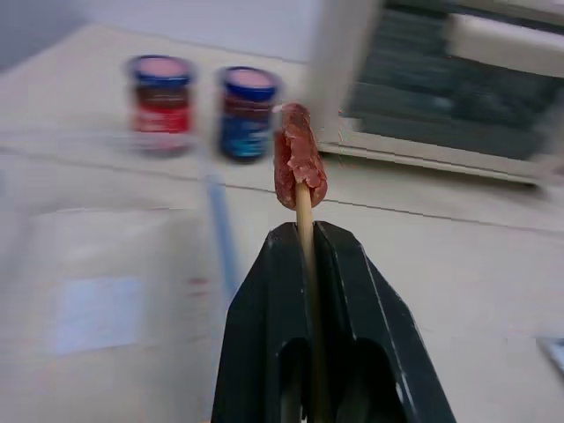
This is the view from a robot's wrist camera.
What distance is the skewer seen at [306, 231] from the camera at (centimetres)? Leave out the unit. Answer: 9.3
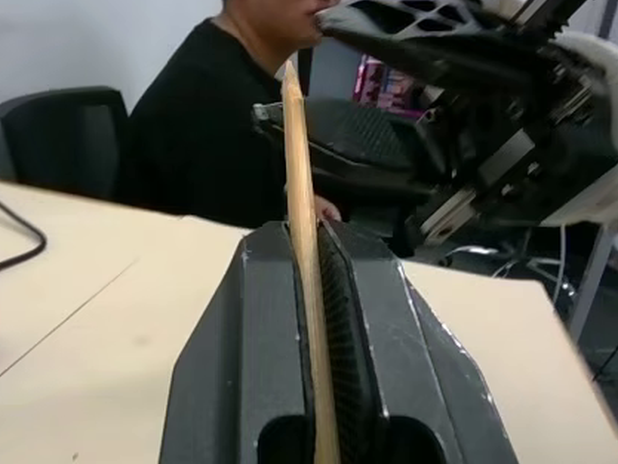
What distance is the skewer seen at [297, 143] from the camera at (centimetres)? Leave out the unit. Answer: 12.0
